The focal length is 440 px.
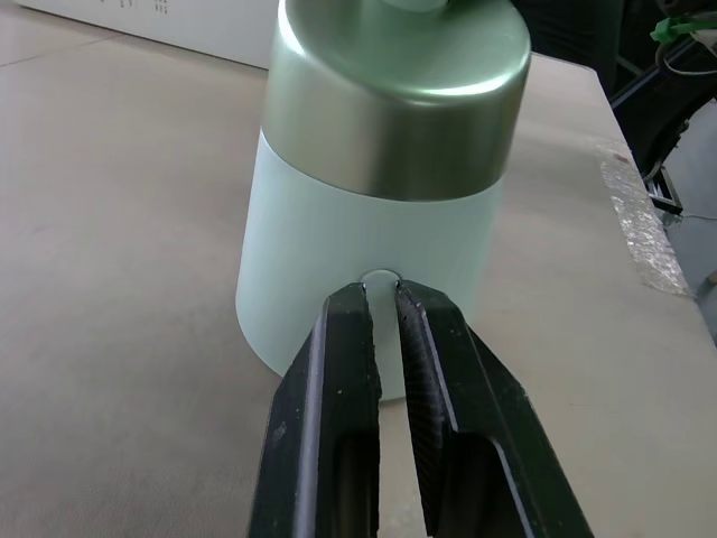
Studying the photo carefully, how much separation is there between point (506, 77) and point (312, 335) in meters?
0.066

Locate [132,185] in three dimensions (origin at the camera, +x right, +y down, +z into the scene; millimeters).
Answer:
(-94, -34, 181)

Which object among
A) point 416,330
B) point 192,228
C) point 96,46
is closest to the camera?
point 416,330

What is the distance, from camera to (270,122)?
10.3 centimetres

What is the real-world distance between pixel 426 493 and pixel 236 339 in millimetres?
82

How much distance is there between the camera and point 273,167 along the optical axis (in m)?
0.106

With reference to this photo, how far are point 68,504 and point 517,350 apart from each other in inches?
5.23

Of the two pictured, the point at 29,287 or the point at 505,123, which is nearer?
the point at 505,123

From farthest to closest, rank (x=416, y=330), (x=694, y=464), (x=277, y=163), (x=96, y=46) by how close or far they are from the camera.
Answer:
(x=96, y=46)
(x=694, y=464)
(x=277, y=163)
(x=416, y=330)

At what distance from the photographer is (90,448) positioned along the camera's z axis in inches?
3.97

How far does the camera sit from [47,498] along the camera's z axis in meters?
0.092

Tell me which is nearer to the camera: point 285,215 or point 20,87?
point 285,215

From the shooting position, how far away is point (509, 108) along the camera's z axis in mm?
96

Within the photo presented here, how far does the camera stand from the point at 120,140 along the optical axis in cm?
20.5

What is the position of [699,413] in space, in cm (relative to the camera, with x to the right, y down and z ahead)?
(11.5, 5.0, 14.7)

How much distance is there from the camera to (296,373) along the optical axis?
0.069m

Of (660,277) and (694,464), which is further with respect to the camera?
(660,277)

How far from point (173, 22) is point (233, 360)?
0.901 ft

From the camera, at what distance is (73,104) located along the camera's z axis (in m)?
0.222

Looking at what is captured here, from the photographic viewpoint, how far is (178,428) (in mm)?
108

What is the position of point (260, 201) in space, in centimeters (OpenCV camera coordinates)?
(-2.6, -1.7, 11.5)

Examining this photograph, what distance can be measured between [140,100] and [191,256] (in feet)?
0.450

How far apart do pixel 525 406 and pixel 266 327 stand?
0.262ft
